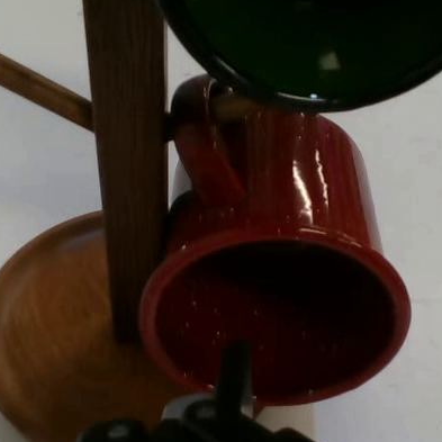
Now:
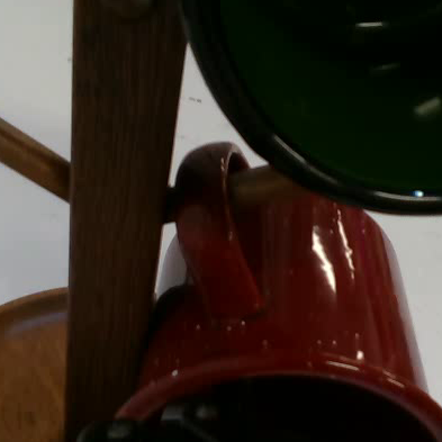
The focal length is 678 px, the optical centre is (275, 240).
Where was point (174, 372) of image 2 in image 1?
[183, 247]
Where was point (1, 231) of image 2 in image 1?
[39, 170]
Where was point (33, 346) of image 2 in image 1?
[79, 259]
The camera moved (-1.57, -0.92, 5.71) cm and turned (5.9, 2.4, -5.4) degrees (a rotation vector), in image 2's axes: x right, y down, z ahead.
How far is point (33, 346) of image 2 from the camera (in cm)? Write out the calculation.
In image 1: (79, 259)
Lens distortion: small
Without the rotation = (79, 259) rotated by (-5.9, -2.4, 5.4) degrees = (42, 310)
Disparity in y = 310 - 346 = -36 px
Pixels from centre = 310 - 240 = 70 px
Depth = (focal length * move down - pixels from centre * move ahead) / disparity = (678 * (-0.92) - 70 * 5.71) / (-36) = (-623.76 - 399.7) / (-36) = -1023.46 / (-36) = 28.4 cm
